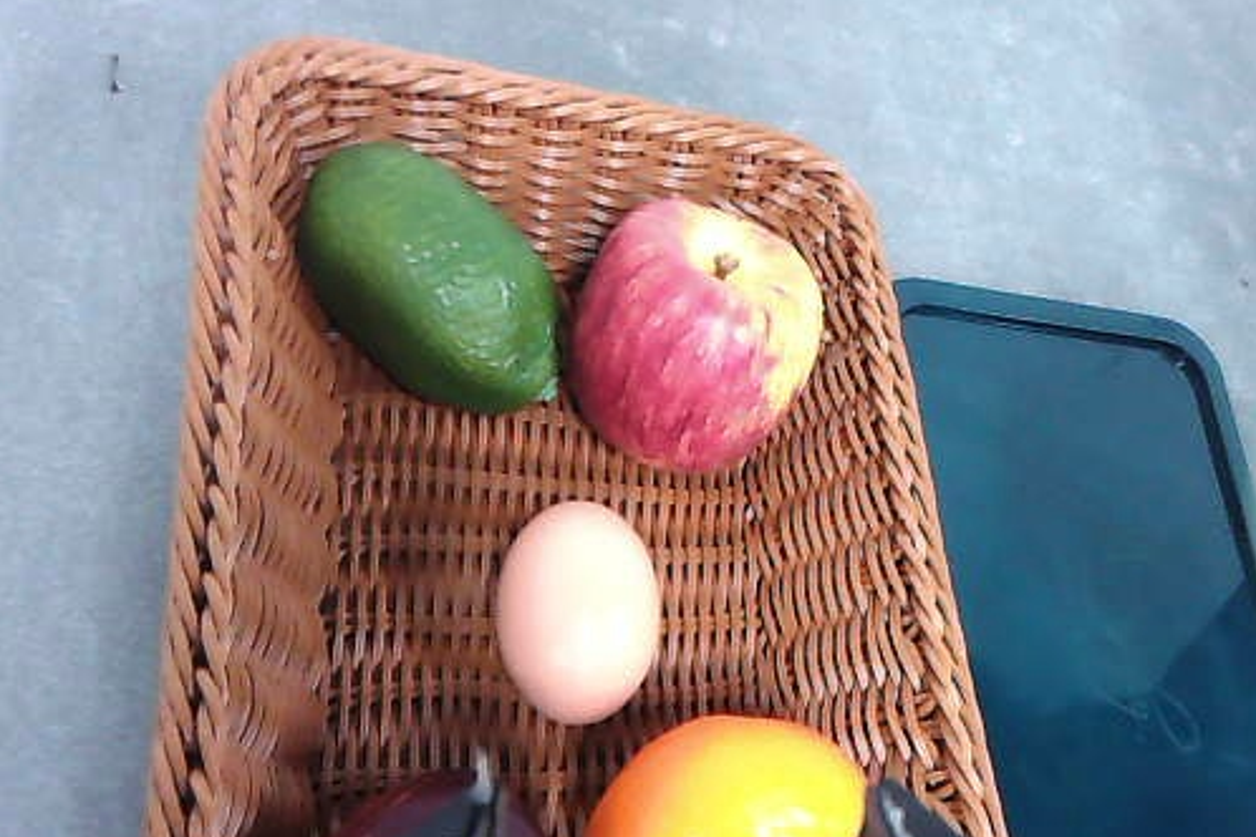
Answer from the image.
**Question:** Could a parallel gripper set to 0.018 m close around the egg near (581, 613)? Return JSON.
**Answer:** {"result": false}

**Question:** From the camera, how far is the basket near (238, 573)? In meters, please. Return JSON.
**Answer:** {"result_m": 0.26}

**Question:** Give me the depth of the egg near (581, 613). In meters, please. Return JSON.
**Answer:** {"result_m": 0.29}

